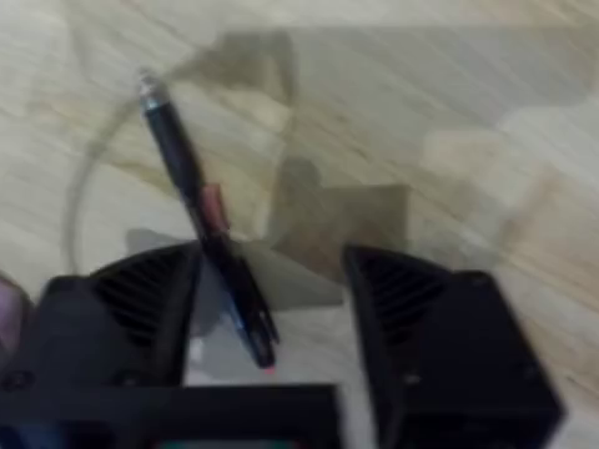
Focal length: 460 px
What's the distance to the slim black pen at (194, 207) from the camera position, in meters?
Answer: About 0.194 m from the camera.
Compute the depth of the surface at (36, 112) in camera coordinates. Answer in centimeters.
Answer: Somewhere near 18.4 cm.
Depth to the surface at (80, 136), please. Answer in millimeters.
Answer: 188 mm, roughly.
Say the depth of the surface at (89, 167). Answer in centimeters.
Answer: It's roughly 19.1 cm from the lens.
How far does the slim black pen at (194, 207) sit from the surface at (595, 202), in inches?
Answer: Straight line: 6.9 in.
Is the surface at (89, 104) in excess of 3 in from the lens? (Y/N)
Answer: Y.
